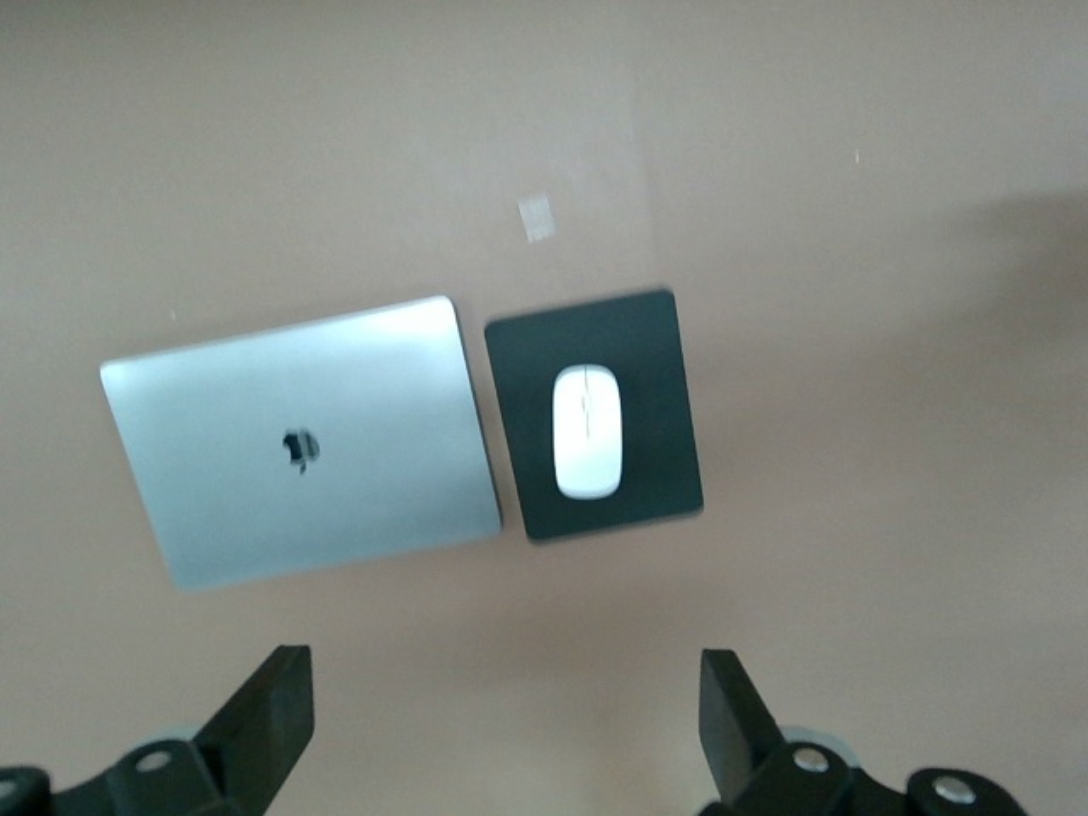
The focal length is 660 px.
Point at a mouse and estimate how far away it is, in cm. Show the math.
Location: (587, 415)
Edge pixels: (587, 364), (587, 498)
Apparent size = 498 - 364 = 134 px
Physical size: about 11.8 cm
Distance = focal length * physical size / apparent size = 660 * 11.8 / 134 = 58.1 cm
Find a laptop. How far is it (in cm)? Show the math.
Location: (308, 446)
Edge pixels: (137, 481), (477, 414)
Apparent size = sqrt((477 - 137)^2 + (481 - 414)^2) = 347 px
Physical size: about 30.7 cm
Distance = focal length * physical size / apparent size = 660 * 30.7 / 347 = 58.4 cm
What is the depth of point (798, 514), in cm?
59.9
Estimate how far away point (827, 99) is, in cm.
52.1
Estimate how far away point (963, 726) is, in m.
0.652
